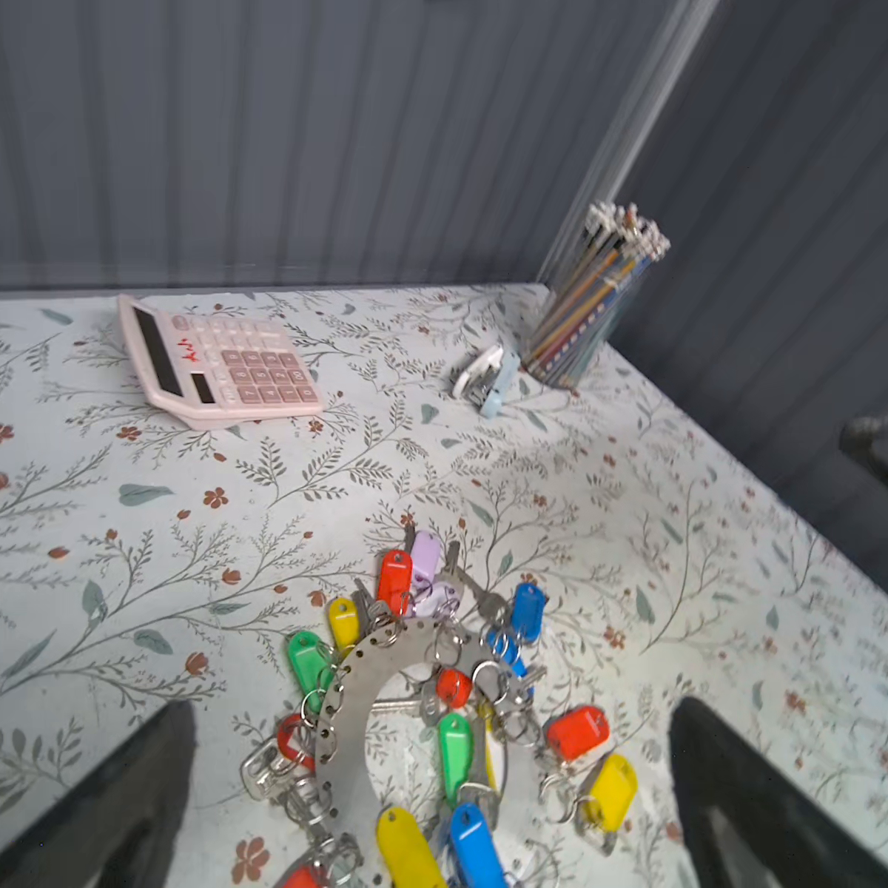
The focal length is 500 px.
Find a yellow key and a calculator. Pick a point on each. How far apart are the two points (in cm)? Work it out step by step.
Yellow key: pixel (614, 787), depth: about 30.2 cm
Calculator: pixel (224, 371), depth: about 40.6 cm
Difference across the image: about 37.5 cm
Depth difference = 40.6 - 30.2 = 10.4 cm
Straight-line distance = sqrt(difference across the image^2 + depth difference^2) = sqrt(37.5^2 + 10.4^2) = 38.9 cm
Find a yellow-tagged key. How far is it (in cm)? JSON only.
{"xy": [402, 843], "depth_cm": 24.7}
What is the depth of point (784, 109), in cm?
57.9
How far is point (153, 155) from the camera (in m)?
0.44
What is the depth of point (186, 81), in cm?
41.5
